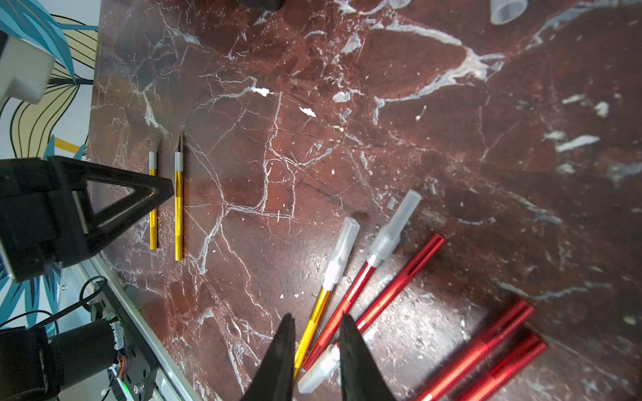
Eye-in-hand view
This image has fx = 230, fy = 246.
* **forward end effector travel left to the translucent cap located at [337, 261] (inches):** 2.0
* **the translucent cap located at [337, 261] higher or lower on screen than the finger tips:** higher
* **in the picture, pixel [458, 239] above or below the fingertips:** above
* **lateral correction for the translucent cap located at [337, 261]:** right
